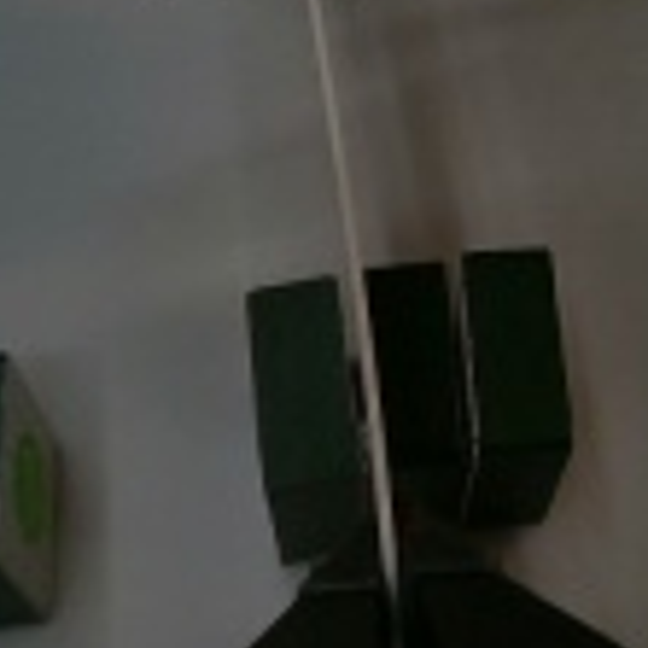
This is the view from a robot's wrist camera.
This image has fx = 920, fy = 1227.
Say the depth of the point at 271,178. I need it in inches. Approximately 8.9 inches.
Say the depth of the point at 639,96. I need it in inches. Approximately 9.0 inches.
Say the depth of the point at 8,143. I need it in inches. Approximately 9.2 inches.
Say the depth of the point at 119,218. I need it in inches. Approximately 8.8 inches.
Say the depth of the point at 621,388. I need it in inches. Approximately 7.9 inches.
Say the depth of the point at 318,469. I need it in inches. Approximately 6.4 inches.
